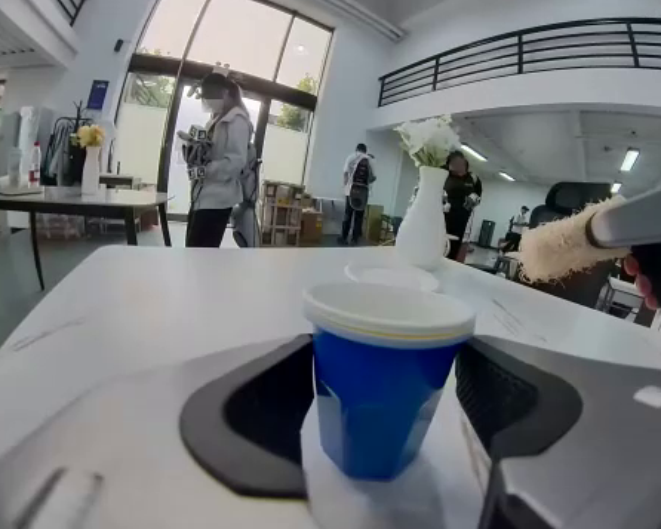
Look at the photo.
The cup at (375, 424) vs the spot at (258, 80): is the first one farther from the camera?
no
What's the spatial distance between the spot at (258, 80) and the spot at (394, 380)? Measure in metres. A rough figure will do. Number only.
4.71
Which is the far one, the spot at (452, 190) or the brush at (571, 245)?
spot at (452, 190)
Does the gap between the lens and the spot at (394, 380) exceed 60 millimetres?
yes
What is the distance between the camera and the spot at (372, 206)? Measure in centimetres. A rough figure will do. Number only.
451
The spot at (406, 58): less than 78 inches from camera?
no
